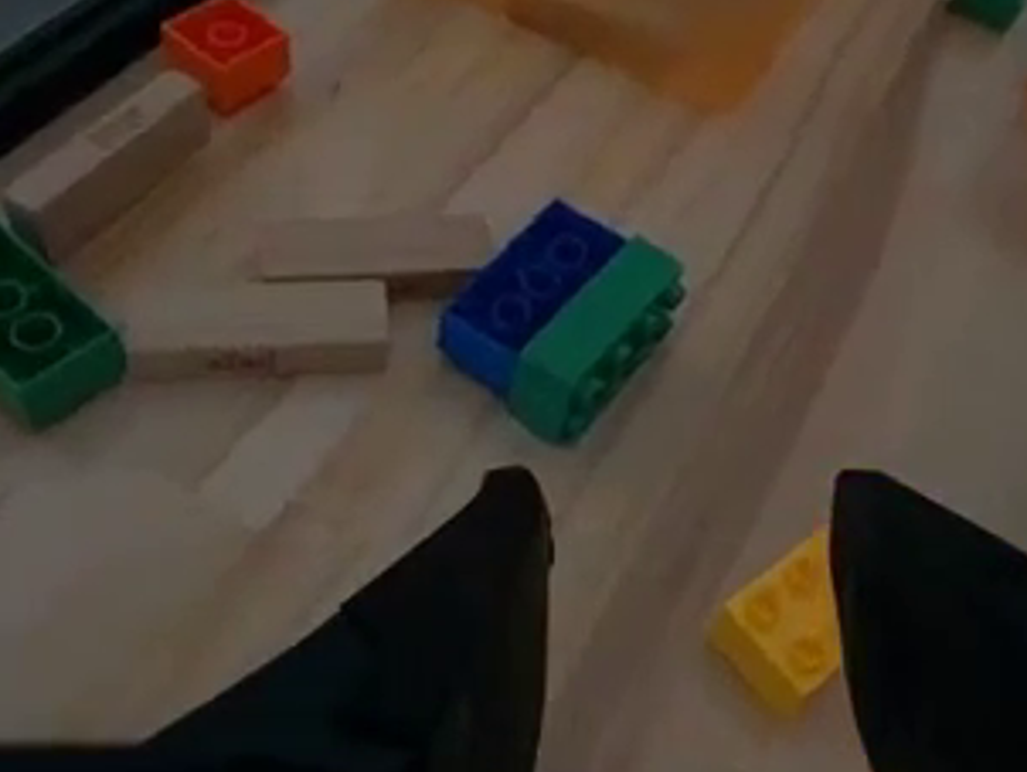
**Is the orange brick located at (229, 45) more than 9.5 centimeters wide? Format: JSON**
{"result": false}

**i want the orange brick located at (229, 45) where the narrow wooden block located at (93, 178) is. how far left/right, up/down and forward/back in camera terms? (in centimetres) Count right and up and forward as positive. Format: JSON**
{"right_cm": -2.7, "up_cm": -5.3, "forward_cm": -4.5}

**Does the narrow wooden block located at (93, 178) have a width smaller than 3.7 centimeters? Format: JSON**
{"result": true}

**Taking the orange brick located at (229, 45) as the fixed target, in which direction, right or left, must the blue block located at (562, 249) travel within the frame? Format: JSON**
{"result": "left"}

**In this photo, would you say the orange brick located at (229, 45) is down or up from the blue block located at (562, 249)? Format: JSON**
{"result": "up"}

